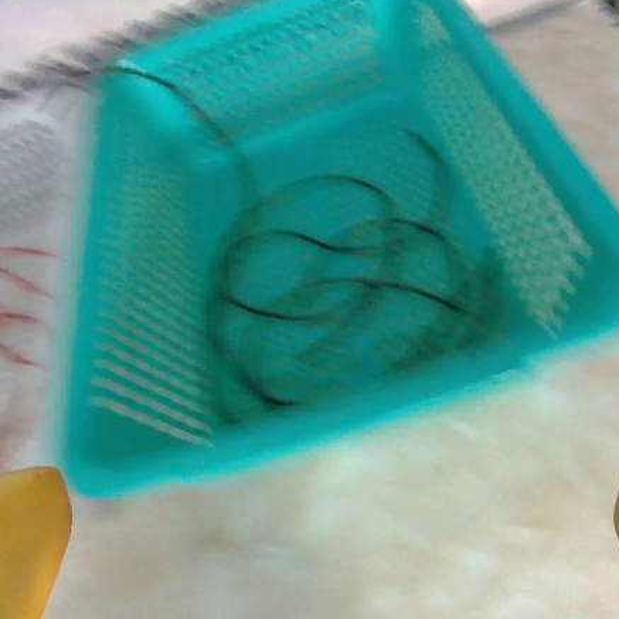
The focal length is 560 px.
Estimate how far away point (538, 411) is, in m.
0.298
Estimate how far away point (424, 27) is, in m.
0.398
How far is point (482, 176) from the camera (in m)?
0.353
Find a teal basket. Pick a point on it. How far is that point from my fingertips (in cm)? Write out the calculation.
Where the fingertips would meet: at (344, 495), depth ≈ 9.3 cm
Teal basket: at (344, 230), depth ≈ 40.4 cm
Ahead = object depth − fingertip depth = 40.4 − 9.3 = 31.1 cm
Right of the fingertips ≈ 0.3 cm
Down from the fingertips ≈ -7.5 cm
Total distance = √(ahead² + right² + down²) = √(31.1² + 0.3² + (-7.5)²) = 32.0 cm
